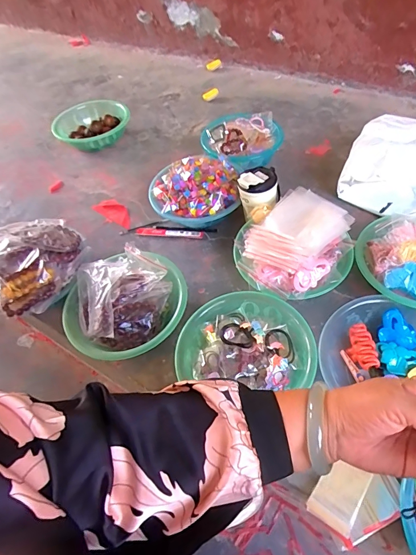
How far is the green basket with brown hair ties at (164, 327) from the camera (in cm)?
70.3
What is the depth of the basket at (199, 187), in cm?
86.6
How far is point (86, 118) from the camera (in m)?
1.102
